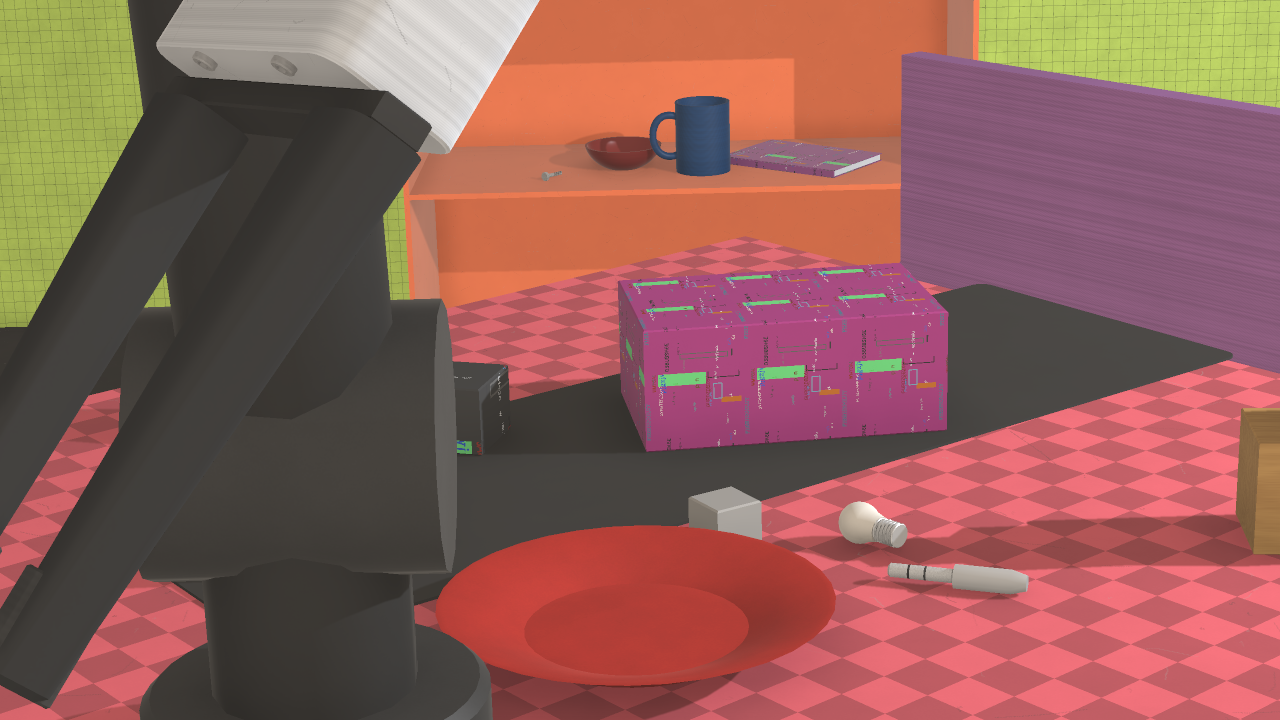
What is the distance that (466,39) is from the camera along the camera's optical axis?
16.25 inches

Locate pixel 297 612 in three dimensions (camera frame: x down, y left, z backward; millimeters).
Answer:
(90, 122, -826)

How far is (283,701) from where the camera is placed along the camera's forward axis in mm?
838

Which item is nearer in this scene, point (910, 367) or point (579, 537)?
point (579, 537)

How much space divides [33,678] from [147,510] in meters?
0.034

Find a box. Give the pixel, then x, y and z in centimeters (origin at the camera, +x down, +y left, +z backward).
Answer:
(782,356), at (-0.2, -7.4, -120.6)

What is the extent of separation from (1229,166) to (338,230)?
1207mm

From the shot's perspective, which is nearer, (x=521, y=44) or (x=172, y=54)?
(x=172, y=54)

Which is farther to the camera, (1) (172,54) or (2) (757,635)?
(2) (757,635)

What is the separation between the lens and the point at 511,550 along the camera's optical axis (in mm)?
1046

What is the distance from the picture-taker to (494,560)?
1036 mm

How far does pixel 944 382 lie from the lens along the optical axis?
1.223 meters

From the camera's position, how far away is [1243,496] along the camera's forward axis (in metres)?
1.087

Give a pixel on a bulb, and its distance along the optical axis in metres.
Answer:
[870,526], 1.073 metres

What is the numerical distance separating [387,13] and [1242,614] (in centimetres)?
68.9

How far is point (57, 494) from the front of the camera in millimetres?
1180

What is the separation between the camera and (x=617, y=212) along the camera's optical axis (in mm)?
3361

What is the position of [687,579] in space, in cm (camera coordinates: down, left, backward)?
(9.8, -2.1, -103.7)

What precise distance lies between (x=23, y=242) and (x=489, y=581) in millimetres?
3542
